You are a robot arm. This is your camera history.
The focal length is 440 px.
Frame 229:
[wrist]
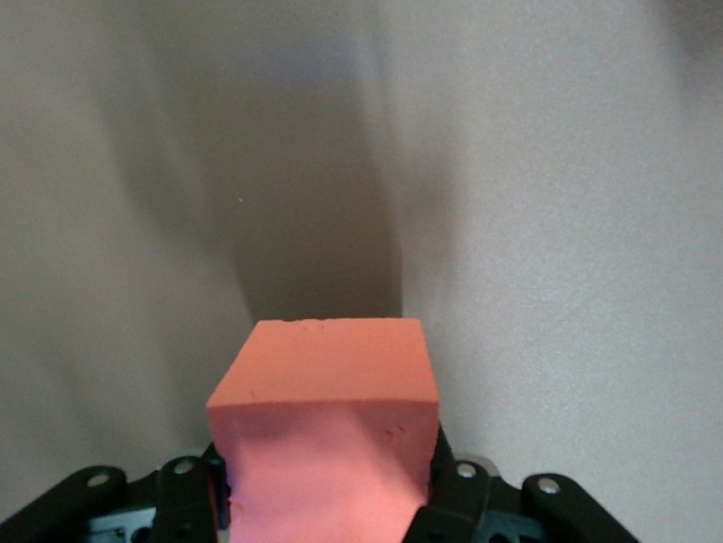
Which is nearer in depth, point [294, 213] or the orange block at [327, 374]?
the orange block at [327, 374]
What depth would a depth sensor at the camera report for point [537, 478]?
approximately 103 mm
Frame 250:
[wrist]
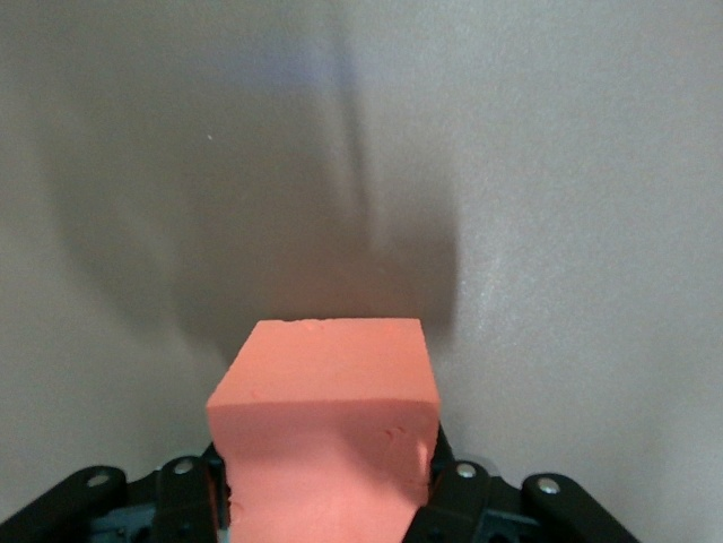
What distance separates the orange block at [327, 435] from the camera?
approximately 111 mm
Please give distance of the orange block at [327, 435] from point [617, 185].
approximately 126 mm
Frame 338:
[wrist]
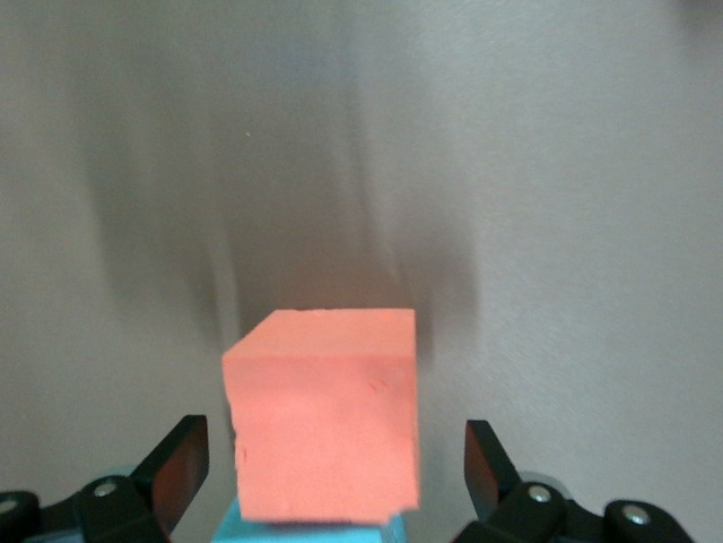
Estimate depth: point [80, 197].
approximately 197 mm
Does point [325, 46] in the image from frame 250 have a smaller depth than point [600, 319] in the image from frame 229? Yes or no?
yes
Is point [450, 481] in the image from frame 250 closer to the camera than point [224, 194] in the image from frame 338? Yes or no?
yes
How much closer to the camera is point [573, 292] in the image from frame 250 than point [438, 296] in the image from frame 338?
28 mm
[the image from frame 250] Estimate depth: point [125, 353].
approximately 180 mm
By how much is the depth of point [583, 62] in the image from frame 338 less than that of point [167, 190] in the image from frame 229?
27 mm
